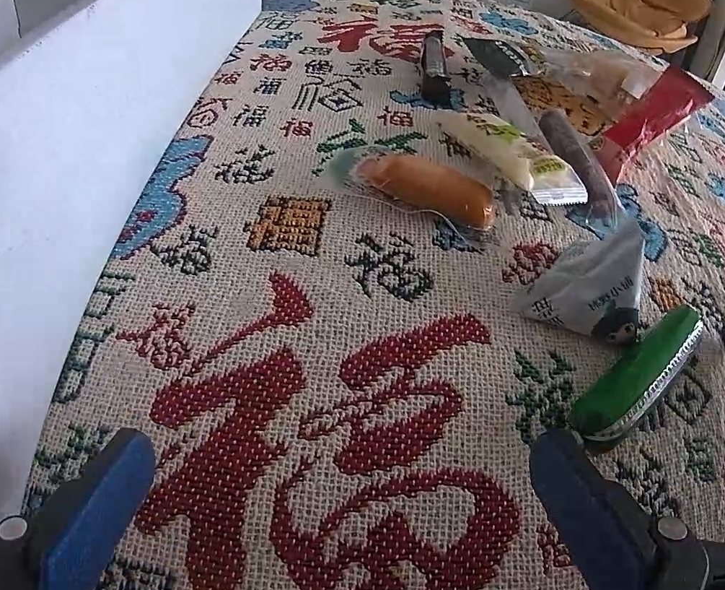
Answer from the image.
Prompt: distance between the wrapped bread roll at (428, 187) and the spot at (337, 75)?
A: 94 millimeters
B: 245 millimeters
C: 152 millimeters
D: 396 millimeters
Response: C

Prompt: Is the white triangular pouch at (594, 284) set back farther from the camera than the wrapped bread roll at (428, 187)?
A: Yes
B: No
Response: B

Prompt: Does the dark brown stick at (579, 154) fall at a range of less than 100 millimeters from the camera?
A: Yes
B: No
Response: B

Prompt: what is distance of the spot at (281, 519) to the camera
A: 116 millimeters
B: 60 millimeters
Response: A

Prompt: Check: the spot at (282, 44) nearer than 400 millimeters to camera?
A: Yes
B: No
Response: A

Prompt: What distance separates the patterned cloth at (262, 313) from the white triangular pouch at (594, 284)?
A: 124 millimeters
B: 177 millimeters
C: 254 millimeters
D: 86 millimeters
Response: A

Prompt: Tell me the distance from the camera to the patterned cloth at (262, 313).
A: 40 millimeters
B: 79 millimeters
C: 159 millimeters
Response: C

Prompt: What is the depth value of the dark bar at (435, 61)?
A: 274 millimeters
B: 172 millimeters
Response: A

